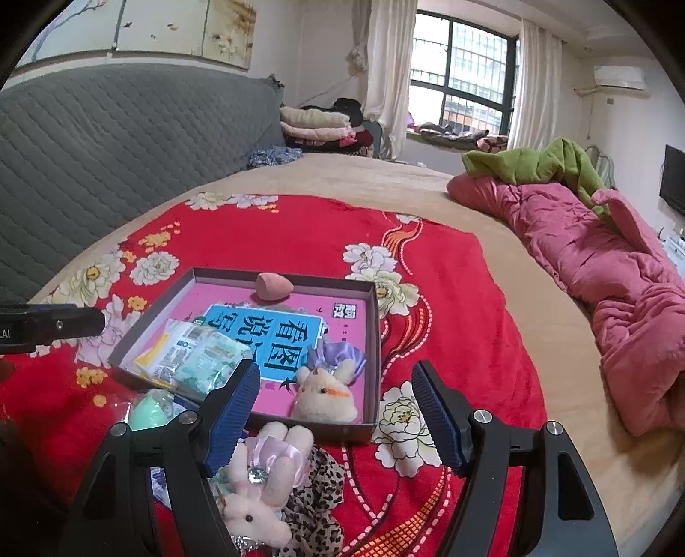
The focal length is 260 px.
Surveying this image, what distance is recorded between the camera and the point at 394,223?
0.610 m

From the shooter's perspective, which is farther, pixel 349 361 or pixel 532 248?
pixel 532 248

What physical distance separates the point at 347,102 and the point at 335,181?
1.916 metres

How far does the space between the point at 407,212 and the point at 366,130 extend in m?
1.904

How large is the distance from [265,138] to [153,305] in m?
1.460

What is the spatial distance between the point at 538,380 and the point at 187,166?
1188 mm

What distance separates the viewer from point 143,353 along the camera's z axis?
25.0 cm

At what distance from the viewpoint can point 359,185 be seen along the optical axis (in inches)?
37.50

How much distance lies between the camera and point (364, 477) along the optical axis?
0.607 ft

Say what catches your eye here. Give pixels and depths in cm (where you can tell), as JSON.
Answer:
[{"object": "green sponge egg", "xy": [148, 411], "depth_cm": 16.0}, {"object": "shallow grey box lid", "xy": [371, 356], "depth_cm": 28.4}, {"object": "crumpled pink quilt", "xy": [600, 279]}, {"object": "brown sponge egg", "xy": [274, 286], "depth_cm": 35.6}, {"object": "purple bow", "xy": [344, 353], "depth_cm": 25.3}, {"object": "grey padded headboard", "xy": [107, 154]}]

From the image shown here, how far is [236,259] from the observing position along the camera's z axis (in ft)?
1.499

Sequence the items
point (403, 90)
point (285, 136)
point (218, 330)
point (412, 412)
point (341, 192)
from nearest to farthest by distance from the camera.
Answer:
1. point (412, 412)
2. point (218, 330)
3. point (341, 192)
4. point (285, 136)
5. point (403, 90)

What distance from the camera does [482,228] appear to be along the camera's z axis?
2.394ft

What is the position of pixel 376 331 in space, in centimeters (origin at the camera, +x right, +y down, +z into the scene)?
(4.5, 4.4, 30.0)

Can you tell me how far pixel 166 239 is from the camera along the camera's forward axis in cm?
48.5

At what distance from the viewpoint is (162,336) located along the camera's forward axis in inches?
10.76

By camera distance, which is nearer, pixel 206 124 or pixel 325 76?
pixel 206 124

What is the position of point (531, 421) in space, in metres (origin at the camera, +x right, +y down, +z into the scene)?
(0.226, 0.149, 0.220)
